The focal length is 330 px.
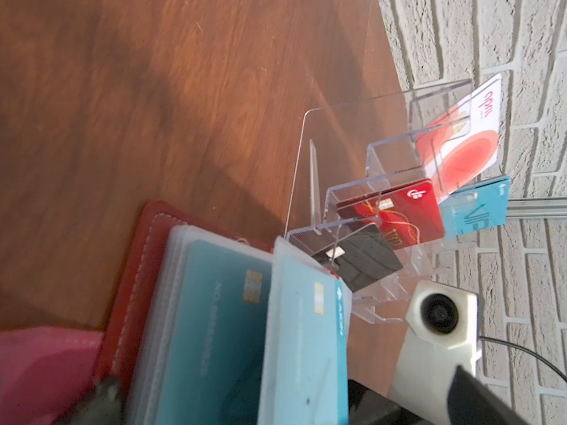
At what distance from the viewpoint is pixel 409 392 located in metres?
0.20

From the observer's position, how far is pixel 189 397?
93 mm

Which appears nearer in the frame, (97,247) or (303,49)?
(97,247)

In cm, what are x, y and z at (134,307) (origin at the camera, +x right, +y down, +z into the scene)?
(-4.6, 2.8, 10.5)

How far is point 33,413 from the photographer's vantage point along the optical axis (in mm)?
83

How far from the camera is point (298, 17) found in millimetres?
217

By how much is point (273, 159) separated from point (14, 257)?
12.4 cm

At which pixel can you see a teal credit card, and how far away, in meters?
(303,353), 0.100 meters

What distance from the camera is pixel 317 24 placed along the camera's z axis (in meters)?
0.24

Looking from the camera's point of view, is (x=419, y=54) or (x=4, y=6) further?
(x=419, y=54)

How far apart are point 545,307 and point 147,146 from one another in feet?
2.89

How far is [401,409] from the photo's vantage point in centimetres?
18.6

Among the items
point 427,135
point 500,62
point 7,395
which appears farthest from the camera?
point 500,62

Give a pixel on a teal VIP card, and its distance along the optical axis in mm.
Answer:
[478, 214], 297 mm

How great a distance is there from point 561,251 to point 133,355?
921 mm

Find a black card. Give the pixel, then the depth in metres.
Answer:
(365, 260), 0.205 metres

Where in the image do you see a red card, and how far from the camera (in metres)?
(412, 208), 0.201 metres

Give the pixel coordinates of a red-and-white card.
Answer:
(467, 136)

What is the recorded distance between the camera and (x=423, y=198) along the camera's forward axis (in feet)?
0.63

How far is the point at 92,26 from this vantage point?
0.319ft

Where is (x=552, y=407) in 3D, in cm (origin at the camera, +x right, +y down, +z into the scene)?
(52.1, 35.1, 64.9)

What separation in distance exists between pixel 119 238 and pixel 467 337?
18.5 cm
